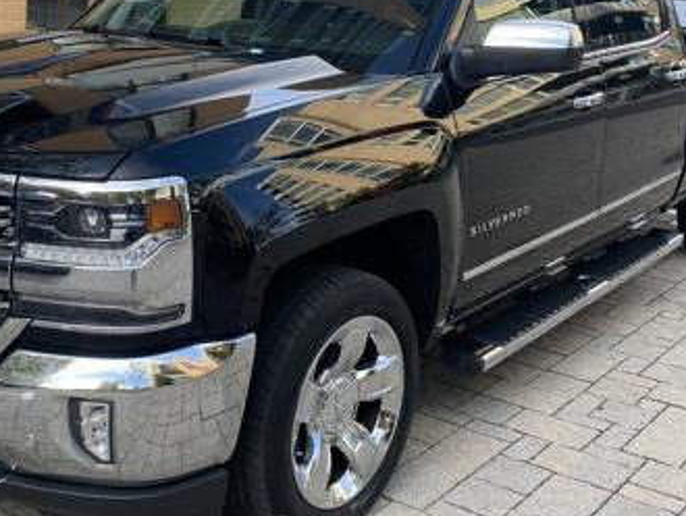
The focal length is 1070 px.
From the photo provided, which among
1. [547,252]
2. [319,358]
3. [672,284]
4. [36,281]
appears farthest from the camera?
[672,284]

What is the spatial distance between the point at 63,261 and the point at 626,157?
319cm

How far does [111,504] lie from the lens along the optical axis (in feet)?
9.01

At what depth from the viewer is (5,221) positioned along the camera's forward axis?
2.66 m

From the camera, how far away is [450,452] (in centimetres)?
413

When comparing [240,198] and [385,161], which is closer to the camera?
[240,198]

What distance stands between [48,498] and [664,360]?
3.37 m

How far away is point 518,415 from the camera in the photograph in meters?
4.50

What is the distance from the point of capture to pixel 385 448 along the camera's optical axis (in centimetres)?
363

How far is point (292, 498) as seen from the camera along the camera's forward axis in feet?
10.5

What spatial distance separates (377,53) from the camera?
3.67 metres

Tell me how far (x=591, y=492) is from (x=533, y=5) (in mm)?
1898

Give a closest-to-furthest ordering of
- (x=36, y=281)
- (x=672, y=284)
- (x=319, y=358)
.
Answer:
(x=36, y=281) → (x=319, y=358) → (x=672, y=284)

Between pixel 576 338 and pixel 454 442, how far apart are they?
148 cm

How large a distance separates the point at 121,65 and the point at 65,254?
39.4 inches

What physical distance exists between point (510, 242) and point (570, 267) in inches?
42.7

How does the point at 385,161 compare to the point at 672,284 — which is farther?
the point at 672,284

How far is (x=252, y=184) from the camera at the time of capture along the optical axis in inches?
113

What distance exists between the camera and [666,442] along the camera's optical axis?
434 cm

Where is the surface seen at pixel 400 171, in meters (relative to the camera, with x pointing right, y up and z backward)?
(0.18, 0.27, -3.38)

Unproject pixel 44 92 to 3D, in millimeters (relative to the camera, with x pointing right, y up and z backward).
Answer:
(-858, 475, -3020)

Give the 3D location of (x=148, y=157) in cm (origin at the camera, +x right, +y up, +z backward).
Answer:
(-49, 25, -265)

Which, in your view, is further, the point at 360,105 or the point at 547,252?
the point at 547,252
